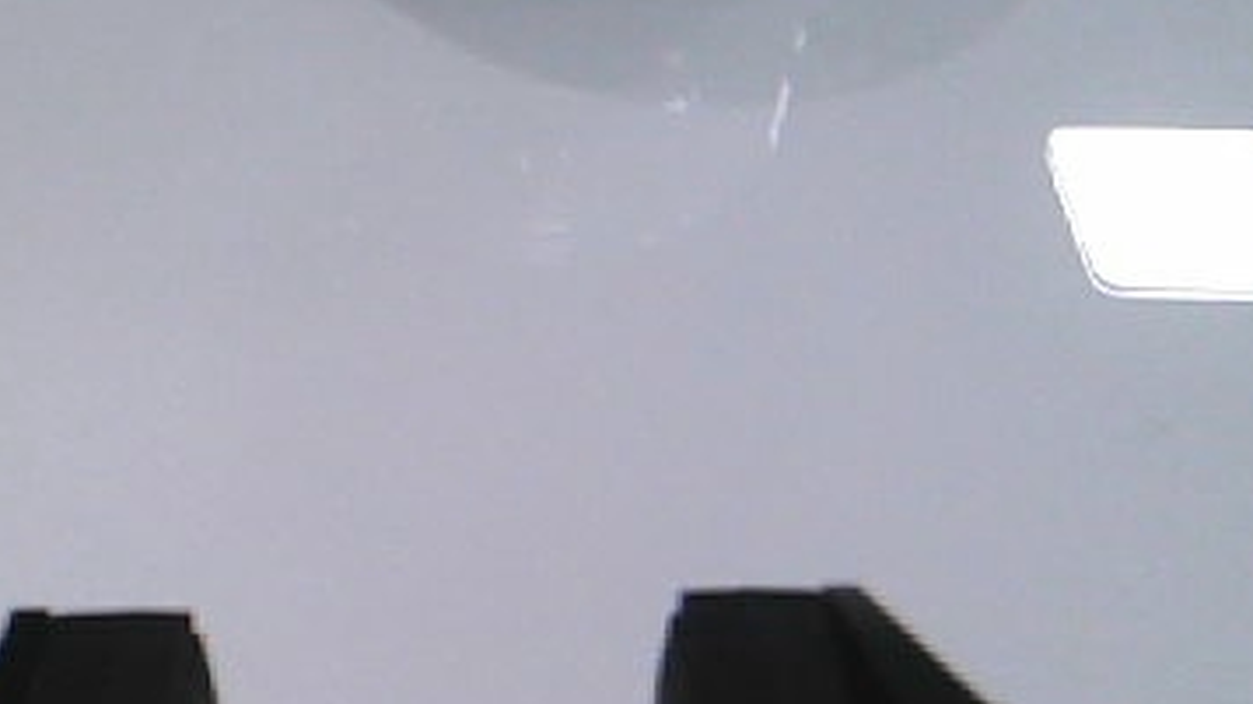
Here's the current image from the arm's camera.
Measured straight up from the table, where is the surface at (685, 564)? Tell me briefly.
It's 0.0 cm up.
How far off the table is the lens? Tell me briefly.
It's 32.5 cm up.
